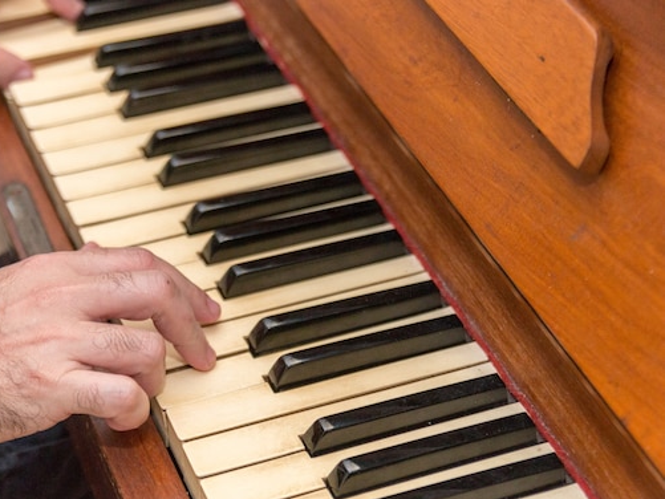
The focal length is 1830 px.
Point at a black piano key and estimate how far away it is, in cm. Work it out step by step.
Location: (430, 455)
Opposite edges: (327, 482), (534, 426)
Size in the image = sqrt((534 - 327)**2 + (482 - 426)**2) = 214 px
Actual size ~ 9.3 cm
Distance = focal length * actual size / size in the image = 1830 * 9.3 / 214 = 79.5 cm
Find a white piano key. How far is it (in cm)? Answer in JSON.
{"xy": [315, 470], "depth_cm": 79.8}
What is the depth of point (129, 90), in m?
0.987
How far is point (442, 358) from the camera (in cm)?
84.5
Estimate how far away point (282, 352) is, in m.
0.851
